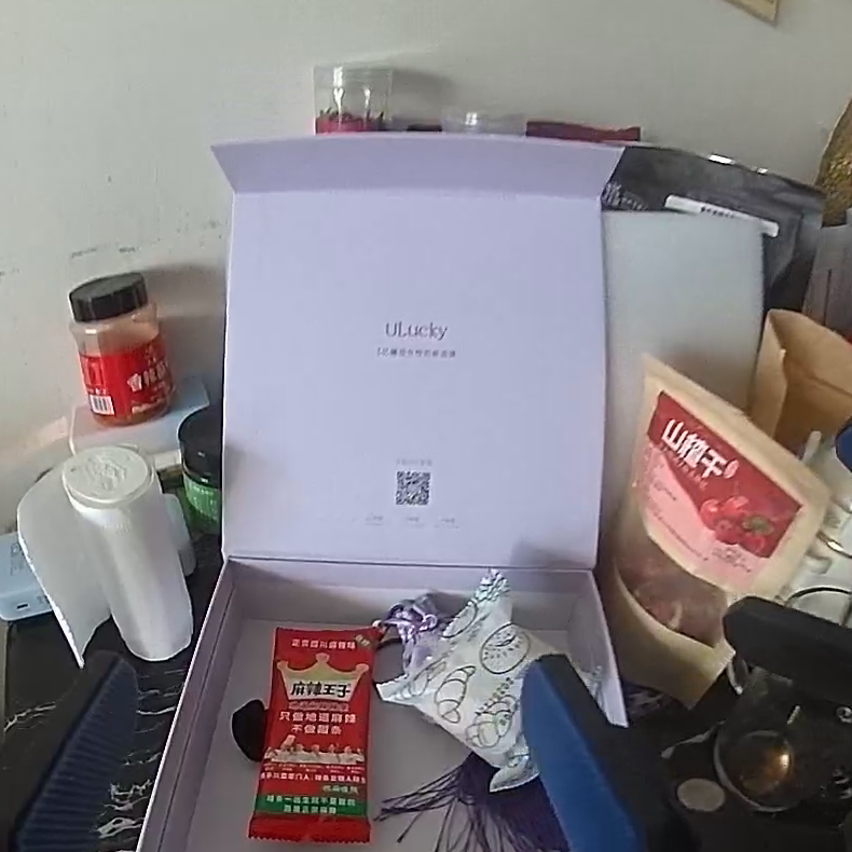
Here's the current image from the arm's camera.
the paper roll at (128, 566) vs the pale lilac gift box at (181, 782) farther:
The paper roll
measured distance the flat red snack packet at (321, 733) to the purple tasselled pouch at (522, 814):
4.6 inches
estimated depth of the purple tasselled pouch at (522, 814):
12.2 inches
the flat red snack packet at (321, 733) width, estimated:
2.2 inches
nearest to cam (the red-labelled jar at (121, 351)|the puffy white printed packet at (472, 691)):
The puffy white printed packet
